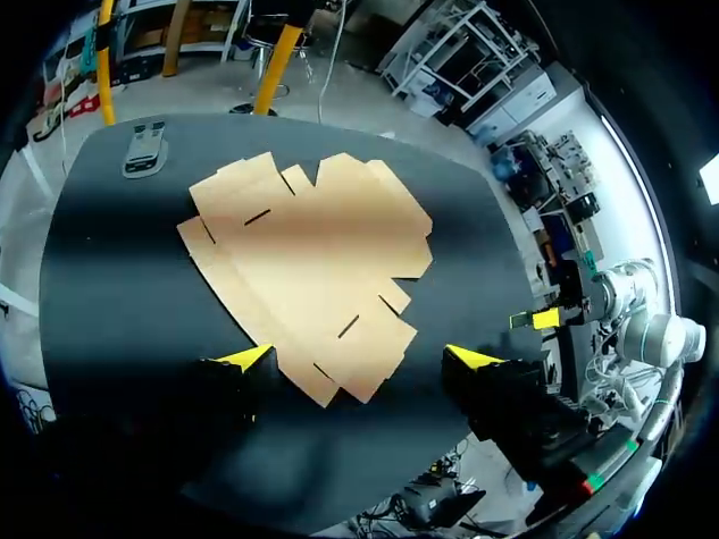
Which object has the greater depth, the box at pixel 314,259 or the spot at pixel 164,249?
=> The more distant is the box at pixel 314,259.
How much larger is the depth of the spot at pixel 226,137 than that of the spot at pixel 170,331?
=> The spot at pixel 226,137 is farther by 108 mm.
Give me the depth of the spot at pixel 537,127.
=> Somewhere near 2996 mm.
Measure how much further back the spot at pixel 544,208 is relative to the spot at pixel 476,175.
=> 2492 mm more distance.
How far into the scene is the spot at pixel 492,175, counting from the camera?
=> Estimated at 3067 mm.
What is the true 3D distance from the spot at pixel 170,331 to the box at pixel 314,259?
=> The distance is about 207 mm.
